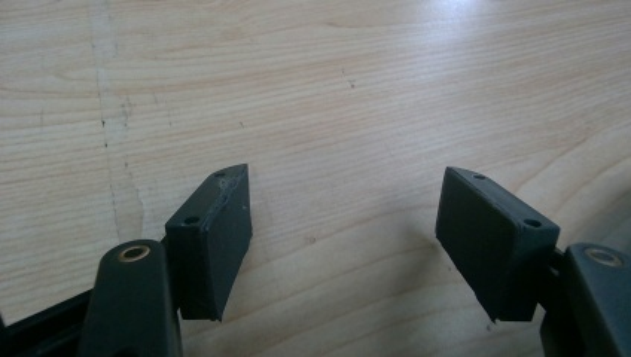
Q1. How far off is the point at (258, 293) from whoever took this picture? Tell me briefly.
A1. The distance between the lens and the point at (258, 293) is 9.7 cm.

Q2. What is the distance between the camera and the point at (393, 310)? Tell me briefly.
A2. The distance from the camera to the point at (393, 310) is 9.7 cm.

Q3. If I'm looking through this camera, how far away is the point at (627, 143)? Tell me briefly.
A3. The depth of the point at (627, 143) is 13.3 cm.

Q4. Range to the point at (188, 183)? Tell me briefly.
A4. The distance from the camera to the point at (188, 183) is 11.2 cm.

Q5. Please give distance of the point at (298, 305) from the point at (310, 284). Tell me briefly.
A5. The real-world distance between the point at (298, 305) and the point at (310, 284) is approximately 0.7 cm.

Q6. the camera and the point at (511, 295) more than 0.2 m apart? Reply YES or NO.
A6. NO

